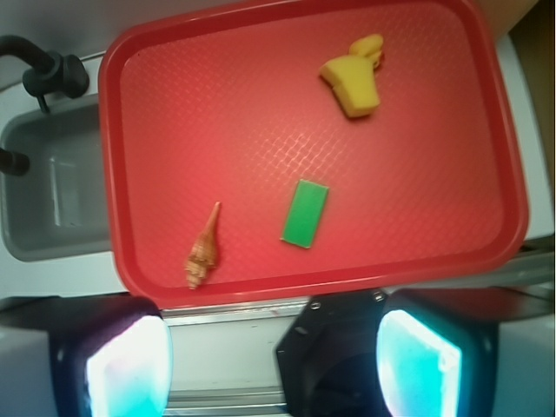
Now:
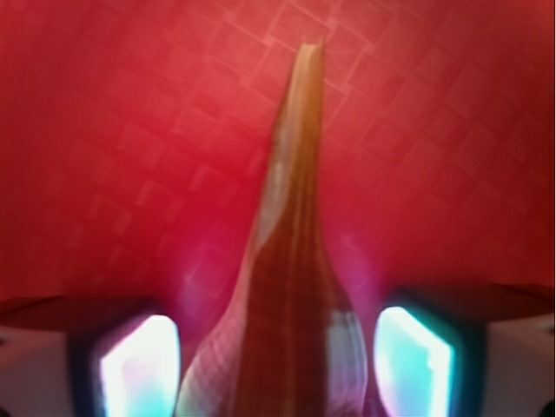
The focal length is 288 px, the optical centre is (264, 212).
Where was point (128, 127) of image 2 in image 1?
[182, 209]
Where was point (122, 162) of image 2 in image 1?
[180, 216]
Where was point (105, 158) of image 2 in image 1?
[177, 215]
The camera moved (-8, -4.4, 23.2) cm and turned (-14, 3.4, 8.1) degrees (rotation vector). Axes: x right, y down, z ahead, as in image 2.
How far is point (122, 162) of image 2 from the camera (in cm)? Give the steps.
Same point in image 1: (180, 216)
Lens distortion: small
With the camera's turn undone = (180, 216) rotated by (14, -3.4, -8.1) degrees = (155, 158)
Shift in x = 155 - 122 = 33 px
Pixels from centre = 155 - 264 = -109 px
Depth = (focal length * move right - pixels from centre * move ahead) / shift = (288 * (-8) - (-109) * 23.2) / 33 = (-2304 - (-2528.8)) / 33 = 224.8 / 33 = 6.8 cm
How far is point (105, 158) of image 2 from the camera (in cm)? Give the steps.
Same point in image 1: (177, 215)
Lens distortion: small
With the camera's turn undone = (177, 215) rotated by (14, -3.4, -8.1) degrees = (152, 157)
Shift in x = 152 - 105 = 47 px
Pixels from centre = 152 - 264 = -112 px
Depth = (focal length * move right - pixels from centre * move ahead) / shift = (288 * (-8) - (-112) * 23.2) / 47 = (-2304 - (-2598.4)) / 47 = 294.4 / 47 = 6.3 cm
